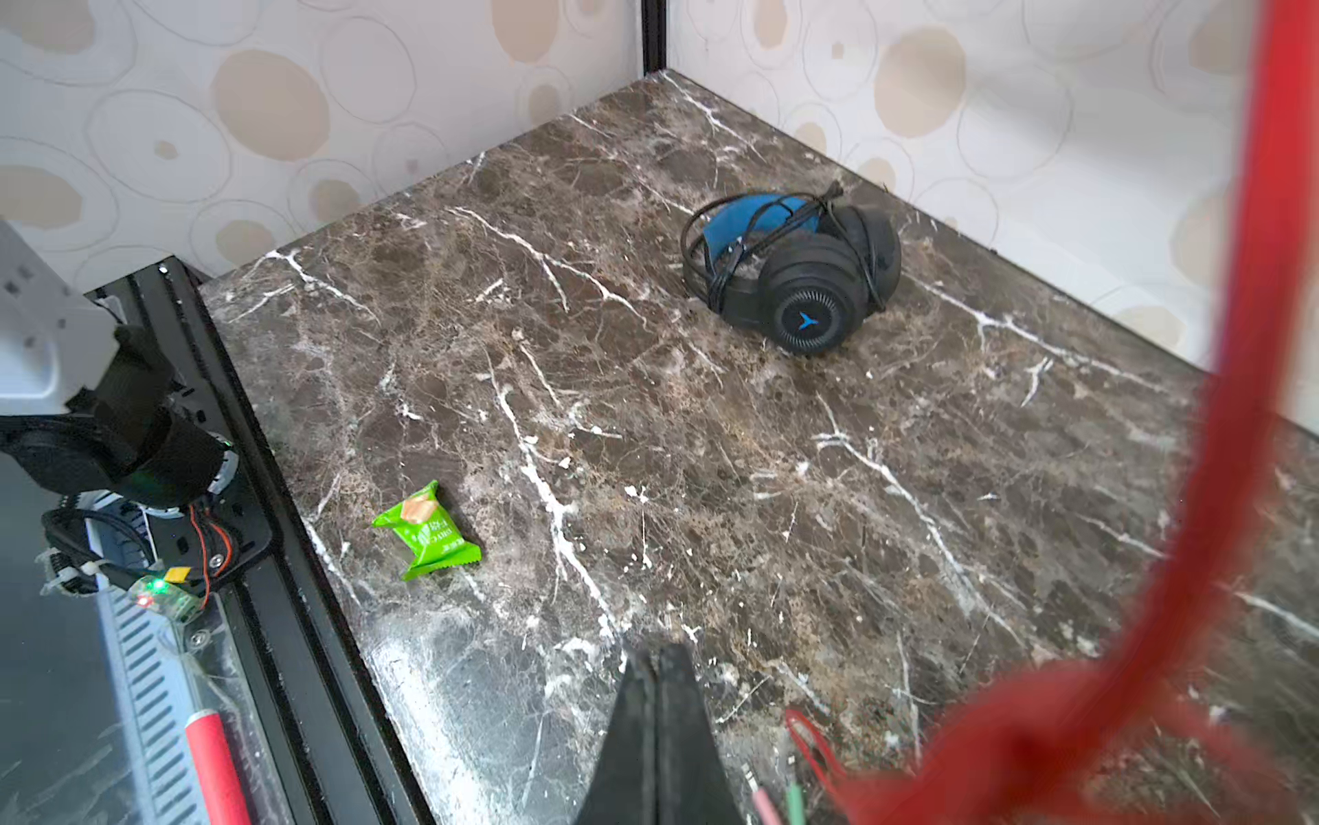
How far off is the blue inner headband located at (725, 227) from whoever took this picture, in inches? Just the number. 20.1
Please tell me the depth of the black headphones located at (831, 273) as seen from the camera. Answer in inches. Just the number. 15.1
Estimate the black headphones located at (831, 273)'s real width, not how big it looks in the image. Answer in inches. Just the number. 8.1
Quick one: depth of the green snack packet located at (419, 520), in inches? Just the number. 13.5
